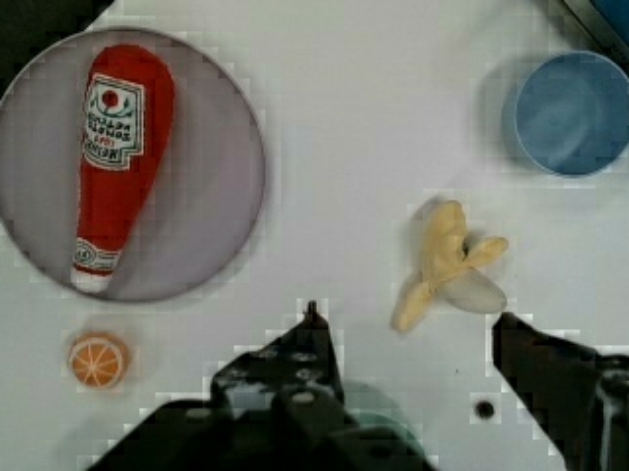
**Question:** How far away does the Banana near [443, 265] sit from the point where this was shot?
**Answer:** Around 55.7 cm.

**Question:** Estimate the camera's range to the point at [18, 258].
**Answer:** Looks like 56.1 cm.

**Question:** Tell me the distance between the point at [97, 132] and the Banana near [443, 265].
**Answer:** 32.4 cm or so.

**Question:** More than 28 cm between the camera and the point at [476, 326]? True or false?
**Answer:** True.

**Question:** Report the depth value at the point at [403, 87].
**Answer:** Roughly 57.4 cm from the viewpoint.

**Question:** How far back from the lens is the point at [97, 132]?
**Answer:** About 49.9 cm from the camera.

